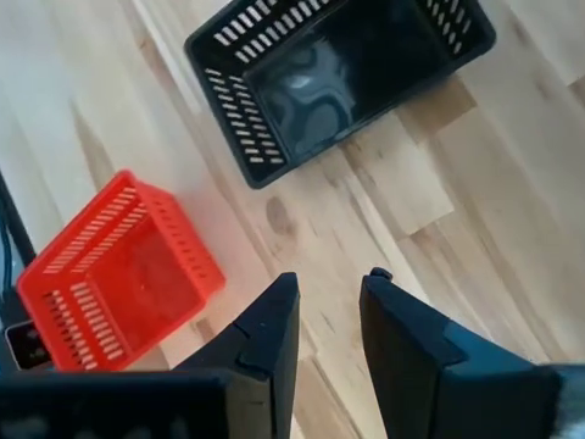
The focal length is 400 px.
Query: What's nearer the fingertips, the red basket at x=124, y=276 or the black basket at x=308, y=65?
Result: The black basket.
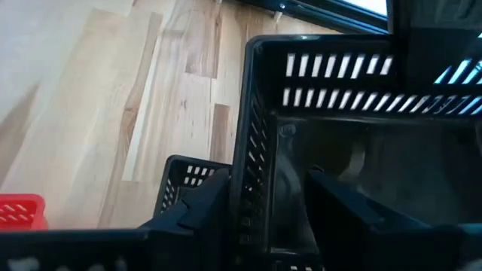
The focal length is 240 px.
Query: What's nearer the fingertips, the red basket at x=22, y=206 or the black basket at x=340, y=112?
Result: The black basket.
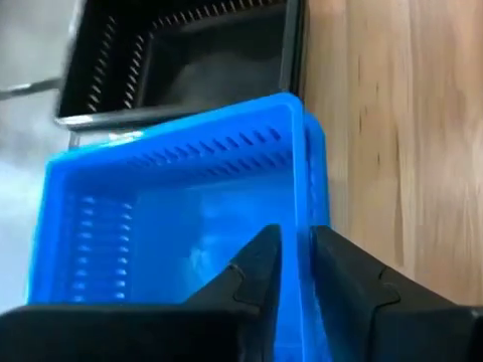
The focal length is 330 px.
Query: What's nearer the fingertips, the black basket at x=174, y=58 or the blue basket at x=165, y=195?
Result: The blue basket.
